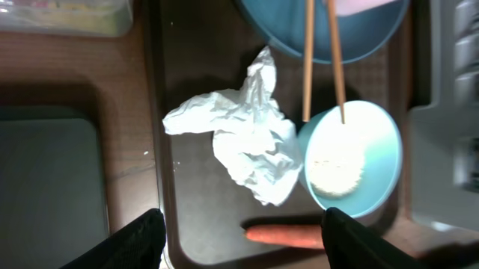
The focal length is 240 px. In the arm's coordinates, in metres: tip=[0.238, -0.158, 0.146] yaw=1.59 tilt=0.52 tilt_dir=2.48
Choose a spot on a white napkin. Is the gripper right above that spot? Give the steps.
White napkin: pixel (255, 143)
Going straight down, the gripper lands at: (188, 160)
Gap right in the picture ≈ 0.057 m
Gap up in the picture ≈ 0.018 m
Picture right, in the arm's axes = (cos(yaw), sin(yaw)) = (cos(1.59), sin(1.59)) = (-0.019, 1.000)
Picture up, in the arm's axes = (-sin(yaw), cos(yaw)) = (-1.000, -0.019)
Move = gap right × picture right + gap up × picture up = 0.057 × (-0.019, 1.000) + 0.018 × (-1.000, -0.019) = (-0.019, 0.057) m
Goal = tip + move = (0.238, -0.158) + (-0.019, 0.057) = (0.219, -0.101) m
Length of the move = √((-0.019)² + 0.057²) = 0.060 m
Lined up (within 0.02 m)? 0.060 ≥ 0.02, so no
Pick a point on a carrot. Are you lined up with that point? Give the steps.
Carrot: pixel (292, 235)
Going straight down, the gripper lands at: (188, 160)
Gap right in the picture ≈ 0.106 m
Gap up in the picture ≈ -0.084 m
Picture right, in the arm's axes = (cos(yaw), sin(yaw)) = (cos(1.59), sin(1.59)) = (-0.019, 1.000)
Picture up, in the arm's axes = (-sin(yaw), cos(yaw)) = (-1.000, -0.019)
Move = gap right × picture right + gap up × picture up = 0.106 × (-0.019, 1.000) + (-0.084) × (-1.000, -0.019) = (0.082, 0.108) m
Goal = tip + move = (0.238, -0.158) + (0.082, 0.108) = (0.320, -0.050) m
Length of the move = √(0.082² + 0.108²) = 0.136 m
Lined up (within 0.02 m)? 0.136 ≥ 0.02, so no
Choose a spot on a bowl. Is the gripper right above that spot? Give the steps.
Bowl: pixel (375, 130)
Going straight down, the gripper lands at: (188, 160)
Gap right in the picture ≈ 0.199 m
Gap up in the picture ≈ 0.029 m
Picture right, in the arm's axes = (cos(yaw), sin(yaw)) = (cos(1.59), sin(1.59)) = (-0.019, 1.000)
Picture up, in the arm's axes = (-sin(yaw), cos(yaw)) = (-1.000, -0.019)
Move = gap right × picture right + gap up × picture up = 0.199 × (-0.019, 1.000) + 0.029 × (-1.000, -0.019) = (-0.033, 0.198) m
Goal = tip + move = (0.238, -0.158) + (-0.033, 0.198) = (0.205, 0.040) m
Length of the move = √((-0.033)² + 0.198²) = 0.201 m
Lined up (within 0.02 m)? 0.201 ≥ 0.02, so no
